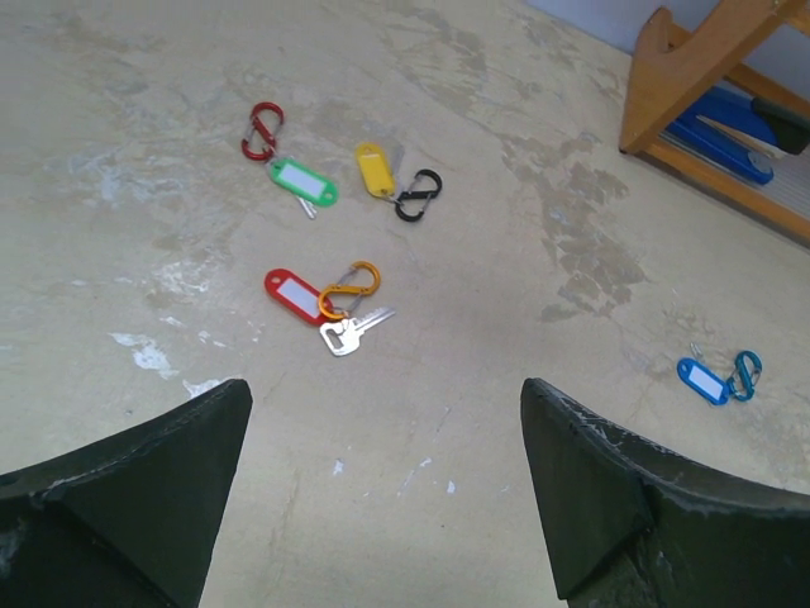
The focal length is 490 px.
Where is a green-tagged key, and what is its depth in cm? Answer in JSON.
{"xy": [287, 174], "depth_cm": 34.2}
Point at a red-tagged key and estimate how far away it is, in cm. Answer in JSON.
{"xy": [285, 288], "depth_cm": 31.3}
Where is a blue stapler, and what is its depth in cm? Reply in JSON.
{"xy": [761, 119], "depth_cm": 45.0}
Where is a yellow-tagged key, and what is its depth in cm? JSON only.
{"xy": [372, 161], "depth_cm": 36.7}
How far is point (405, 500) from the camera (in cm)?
29.4
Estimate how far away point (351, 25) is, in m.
0.41
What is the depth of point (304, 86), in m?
0.38
